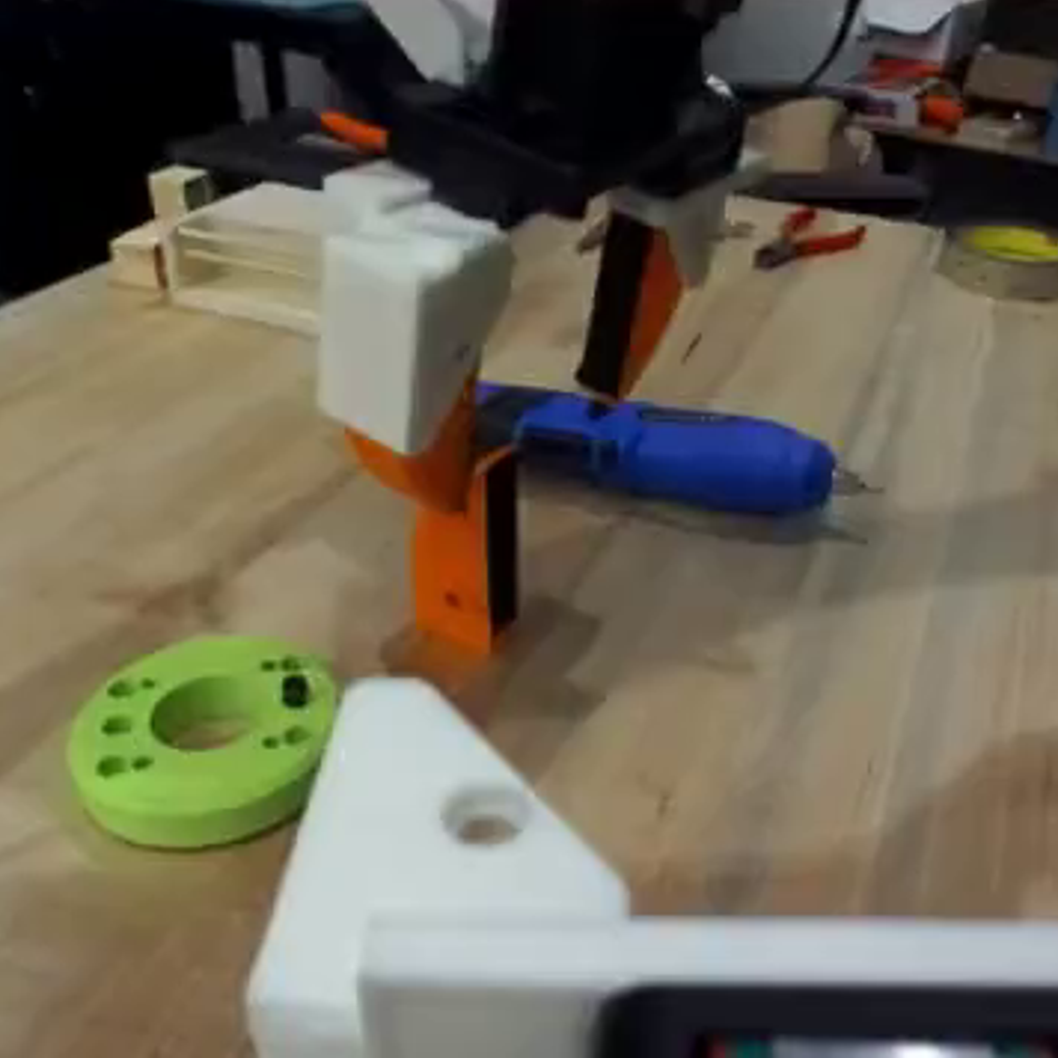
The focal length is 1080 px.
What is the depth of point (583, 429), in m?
0.521
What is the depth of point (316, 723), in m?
0.365
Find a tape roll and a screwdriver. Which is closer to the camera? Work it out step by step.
Tape roll: at (1017, 257), depth ≈ 79.5 cm
Screwdriver: at (646, 447), depth ≈ 51.3 cm
Compare the depths: 51.3 < 79.5
Closer to the camera: screwdriver
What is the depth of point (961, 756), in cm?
39.9
